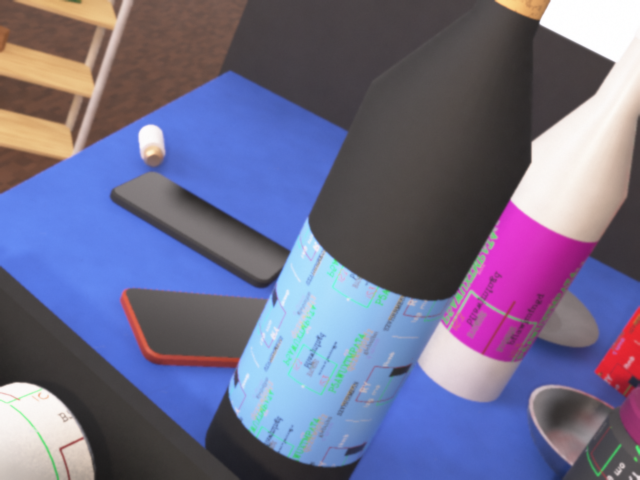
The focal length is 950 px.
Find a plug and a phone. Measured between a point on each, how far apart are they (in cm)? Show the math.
Plug: at (152, 146), depth: about 81.8 cm
Phone: at (203, 228), depth: about 75.3 cm
Offset in the image plane: about 8.9 cm
Depth offset = 81.8 - 75.3 = 6.5 cm
Total distance = sqrt(offset in the image plane^2 + depth offset^2) = sqrt(8.9^2 + 6.5^2) = 11.0 cm
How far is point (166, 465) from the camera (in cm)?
43.2
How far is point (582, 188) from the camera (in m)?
0.634
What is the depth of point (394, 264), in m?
0.453
